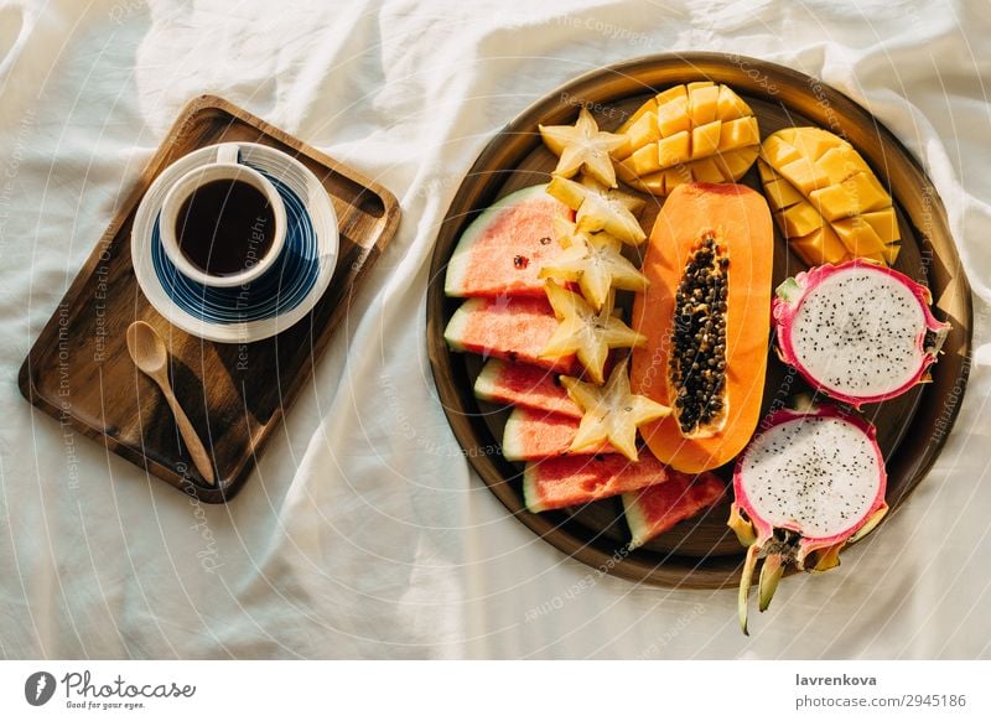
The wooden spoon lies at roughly 107 centimeters from the camera.
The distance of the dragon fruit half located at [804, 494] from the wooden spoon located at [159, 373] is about 47 centimeters.
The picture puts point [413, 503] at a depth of 109 centimeters.
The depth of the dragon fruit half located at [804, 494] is 106 centimeters.
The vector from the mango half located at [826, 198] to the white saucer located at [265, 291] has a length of 40 centimeters.
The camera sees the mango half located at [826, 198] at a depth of 105 centimeters.
